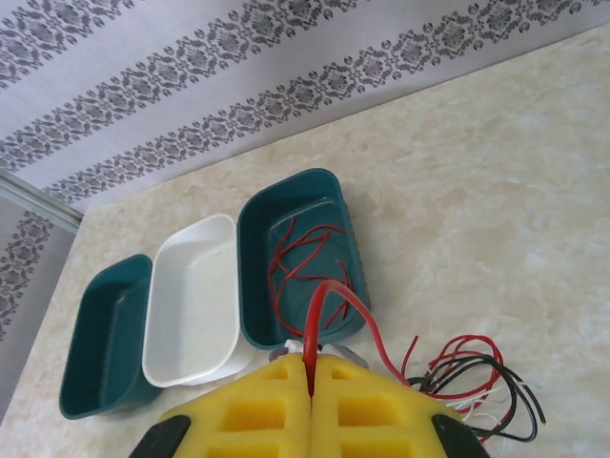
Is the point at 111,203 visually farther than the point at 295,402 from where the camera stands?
Yes

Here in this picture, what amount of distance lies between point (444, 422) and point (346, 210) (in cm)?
42.5

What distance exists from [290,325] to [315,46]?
0.404m

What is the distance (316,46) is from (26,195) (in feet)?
2.442

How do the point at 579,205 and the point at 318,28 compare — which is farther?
the point at 318,28

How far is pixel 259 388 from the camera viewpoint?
0.073 metres

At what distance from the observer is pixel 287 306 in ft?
1.709

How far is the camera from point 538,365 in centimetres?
36.1

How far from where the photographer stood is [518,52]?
1.790 feet

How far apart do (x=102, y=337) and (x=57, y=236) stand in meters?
0.411

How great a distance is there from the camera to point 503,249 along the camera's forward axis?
0.427 meters

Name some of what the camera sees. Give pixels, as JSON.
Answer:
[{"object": "single red wire", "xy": [332, 283]}]

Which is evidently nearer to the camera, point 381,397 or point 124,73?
point 381,397

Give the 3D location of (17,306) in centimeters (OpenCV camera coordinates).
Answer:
(-62.4, 16.0, 80.4)

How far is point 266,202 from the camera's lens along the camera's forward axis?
0.576m

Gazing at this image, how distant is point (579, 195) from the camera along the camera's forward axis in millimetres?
417

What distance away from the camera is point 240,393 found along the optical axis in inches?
2.80

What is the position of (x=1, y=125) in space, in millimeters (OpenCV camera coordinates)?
(-576, -204, 703)
